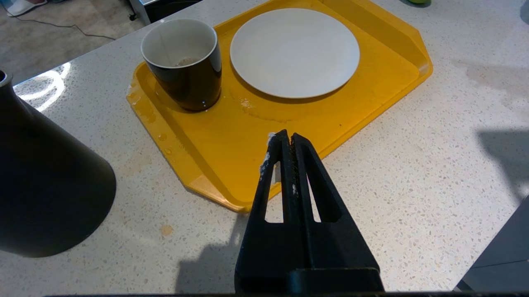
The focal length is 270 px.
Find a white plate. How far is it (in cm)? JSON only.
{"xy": [294, 50], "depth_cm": 43.6}
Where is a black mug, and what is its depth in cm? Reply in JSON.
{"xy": [180, 50], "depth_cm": 36.3}
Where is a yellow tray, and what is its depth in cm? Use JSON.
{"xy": [210, 141], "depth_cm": 36.5}
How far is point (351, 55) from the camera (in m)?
0.422
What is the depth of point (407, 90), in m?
0.392
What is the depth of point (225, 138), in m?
0.367
